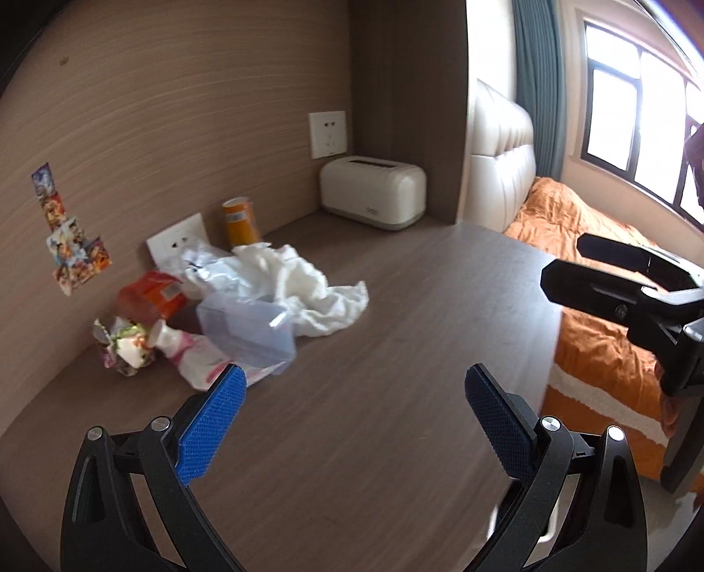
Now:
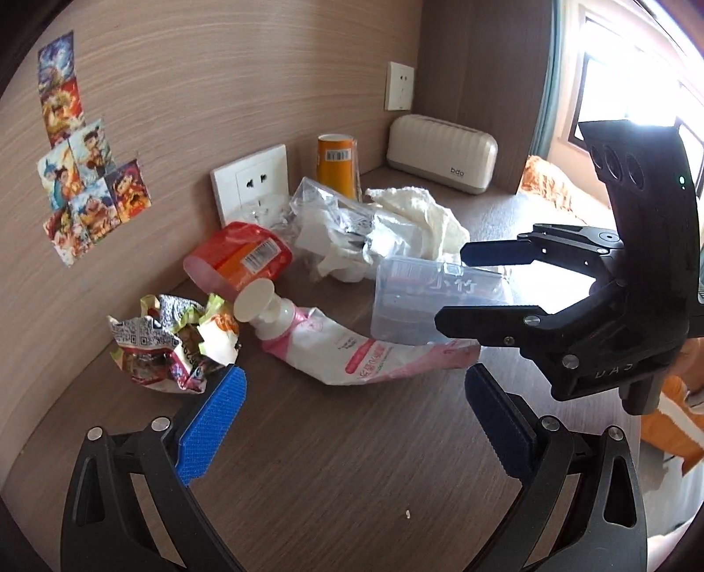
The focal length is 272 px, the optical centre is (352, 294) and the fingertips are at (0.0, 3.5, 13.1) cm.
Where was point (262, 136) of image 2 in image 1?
[180, 210]
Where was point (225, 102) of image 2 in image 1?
[148, 192]
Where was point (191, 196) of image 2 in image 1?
[136, 256]
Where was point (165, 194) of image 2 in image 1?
[120, 256]
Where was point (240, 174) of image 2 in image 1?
[166, 239]
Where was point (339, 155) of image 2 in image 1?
[235, 217]
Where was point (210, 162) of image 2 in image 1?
[145, 233]
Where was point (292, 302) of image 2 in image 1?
[182, 332]
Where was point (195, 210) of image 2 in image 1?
[141, 264]
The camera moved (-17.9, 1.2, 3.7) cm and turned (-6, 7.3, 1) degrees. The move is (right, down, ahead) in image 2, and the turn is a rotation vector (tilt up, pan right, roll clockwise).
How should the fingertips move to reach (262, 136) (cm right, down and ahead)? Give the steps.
Same point in image 1: (180, 210)
Lens distortion: too large to triangulate
Estimated depth ≈ 21.3 cm
Right of the camera ≈ -8.5 cm
Down from the camera ≈ -14.8 cm
Offset = (right, down, depth) − fingertips = (-8.5, -14.8, 21.3) − (0.0, 3.5, 13.1) = (-8.5, -18.3, 8.2) cm
Between the fingers? no
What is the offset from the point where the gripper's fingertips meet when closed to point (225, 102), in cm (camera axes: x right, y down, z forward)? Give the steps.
Same point in image 1: (148, 192)
Lens distortion: too large to triangulate
Estimated depth ≈ 16.2 cm
Right of the camera ≈ -10.4 cm
Down from the camera ≈ -15.7 cm
Offset = (right, down, depth) − fingertips = (-10.4, -15.7, 16.2) − (0.0, 3.5, 13.1) = (-10.4, -19.2, 3.1) cm
Between the fingers? no
